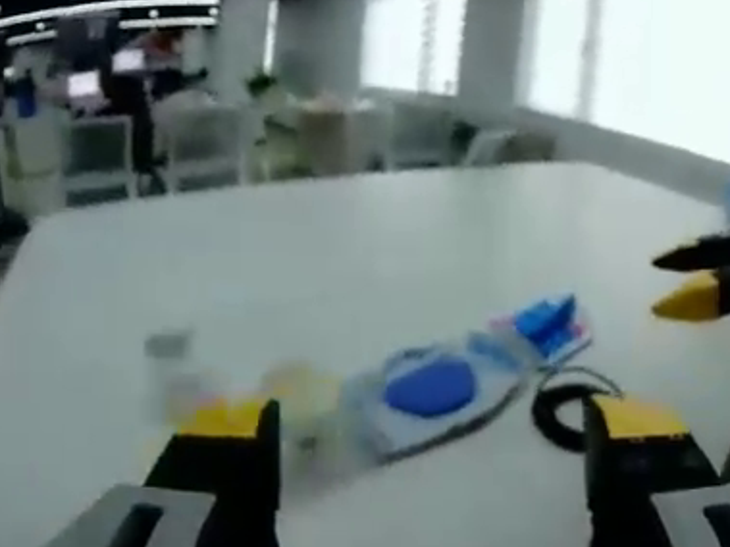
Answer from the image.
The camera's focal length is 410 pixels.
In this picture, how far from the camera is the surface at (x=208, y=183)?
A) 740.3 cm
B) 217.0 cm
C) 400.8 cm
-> B) 217.0 cm
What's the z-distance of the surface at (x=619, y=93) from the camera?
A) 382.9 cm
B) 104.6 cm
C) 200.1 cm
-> C) 200.1 cm
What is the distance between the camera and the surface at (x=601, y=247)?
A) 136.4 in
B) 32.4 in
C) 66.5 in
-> B) 32.4 in
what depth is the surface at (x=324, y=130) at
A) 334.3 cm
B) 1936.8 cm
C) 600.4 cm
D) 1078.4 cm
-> A) 334.3 cm
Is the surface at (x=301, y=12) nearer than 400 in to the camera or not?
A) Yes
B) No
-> A) Yes
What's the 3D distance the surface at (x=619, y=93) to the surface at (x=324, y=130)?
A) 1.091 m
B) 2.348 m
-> B) 2.348 m
